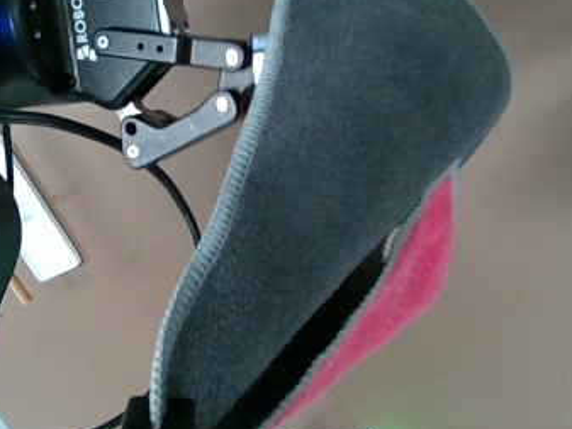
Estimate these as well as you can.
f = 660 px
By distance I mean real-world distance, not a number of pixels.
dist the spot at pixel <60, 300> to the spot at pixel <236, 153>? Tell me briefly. approx 898 mm
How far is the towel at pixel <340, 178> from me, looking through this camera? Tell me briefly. 190 mm from the camera.
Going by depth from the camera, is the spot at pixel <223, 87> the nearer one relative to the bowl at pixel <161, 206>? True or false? I don't see a bowl.
